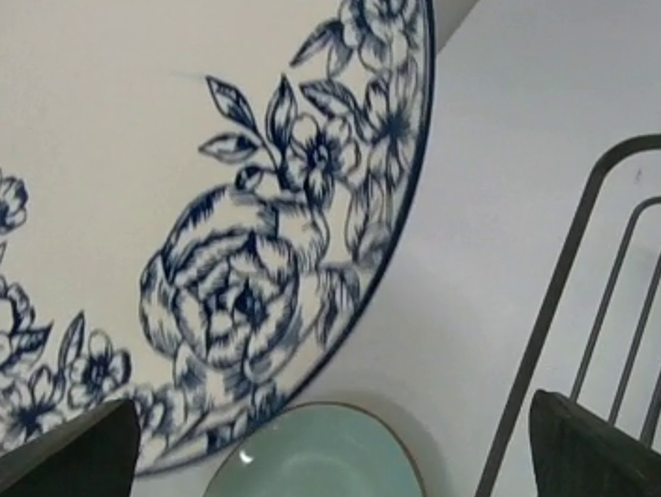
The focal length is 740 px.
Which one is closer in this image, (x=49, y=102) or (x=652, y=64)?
(x=49, y=102)

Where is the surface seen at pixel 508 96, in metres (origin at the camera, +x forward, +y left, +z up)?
(0.542, -0.129, 0.109)

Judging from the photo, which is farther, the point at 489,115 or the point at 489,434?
the point at 489,115

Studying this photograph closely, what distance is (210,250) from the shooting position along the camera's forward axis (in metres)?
0.21

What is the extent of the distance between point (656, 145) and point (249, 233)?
0.680 ft

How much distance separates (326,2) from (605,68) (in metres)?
0.36

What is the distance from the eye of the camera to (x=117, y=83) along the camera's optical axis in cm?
23.2

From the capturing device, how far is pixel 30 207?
0.24m

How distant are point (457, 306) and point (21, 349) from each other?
0.30 metres

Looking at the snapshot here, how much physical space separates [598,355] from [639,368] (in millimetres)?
24

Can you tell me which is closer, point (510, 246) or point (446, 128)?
point (510, 246)

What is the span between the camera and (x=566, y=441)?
0.12 metres

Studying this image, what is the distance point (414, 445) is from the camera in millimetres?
450

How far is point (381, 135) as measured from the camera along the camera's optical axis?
0.18 m

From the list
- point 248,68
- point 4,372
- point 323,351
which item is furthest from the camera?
point 4,372

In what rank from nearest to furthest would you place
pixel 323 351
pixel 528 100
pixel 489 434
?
pixel 323 351
pixel 489 434
pixel 528 100

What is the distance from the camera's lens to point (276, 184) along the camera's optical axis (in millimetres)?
200

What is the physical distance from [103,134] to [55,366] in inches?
2.85

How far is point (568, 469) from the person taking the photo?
4.65 inches

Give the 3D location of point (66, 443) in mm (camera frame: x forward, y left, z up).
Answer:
(112, 40, -30)

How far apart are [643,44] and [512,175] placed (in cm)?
12.1

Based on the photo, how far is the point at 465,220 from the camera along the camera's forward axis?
1.672ft

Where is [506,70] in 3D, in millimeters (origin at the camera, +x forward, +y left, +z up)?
(559, -131, 132)
